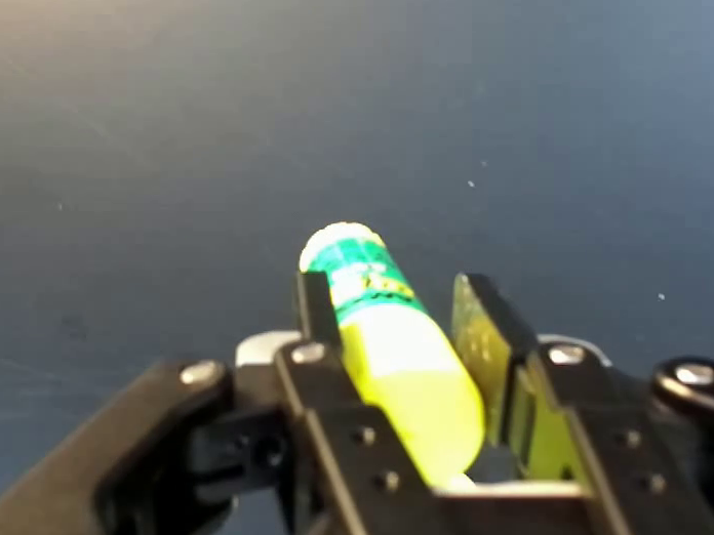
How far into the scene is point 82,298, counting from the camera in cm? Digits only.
45.2
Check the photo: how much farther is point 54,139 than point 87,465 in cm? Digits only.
33.9
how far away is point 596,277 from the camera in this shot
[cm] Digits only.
44.2
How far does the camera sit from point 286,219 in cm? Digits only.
44.0
